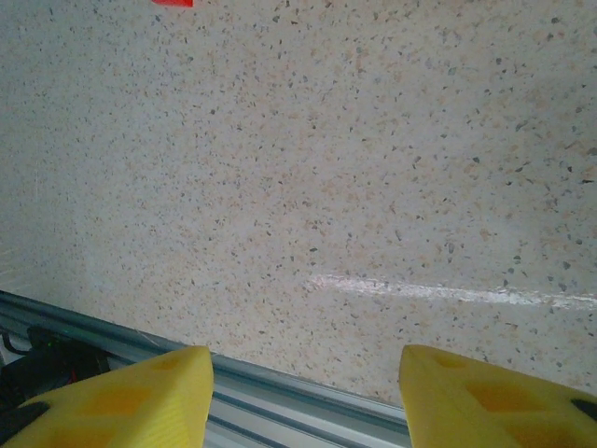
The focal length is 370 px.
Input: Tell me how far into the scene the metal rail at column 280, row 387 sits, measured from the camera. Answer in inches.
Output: ~11.2 inches
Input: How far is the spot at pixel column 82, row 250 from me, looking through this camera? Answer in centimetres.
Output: ~38.9 centimetres
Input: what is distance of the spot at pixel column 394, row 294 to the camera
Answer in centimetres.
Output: ~20.1 centimetres
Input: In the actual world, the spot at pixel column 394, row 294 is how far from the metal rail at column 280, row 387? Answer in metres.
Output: ~0.139 metres
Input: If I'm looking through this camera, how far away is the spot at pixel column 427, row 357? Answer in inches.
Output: ~3.2 inches
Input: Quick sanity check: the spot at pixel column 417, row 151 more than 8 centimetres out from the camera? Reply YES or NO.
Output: YES
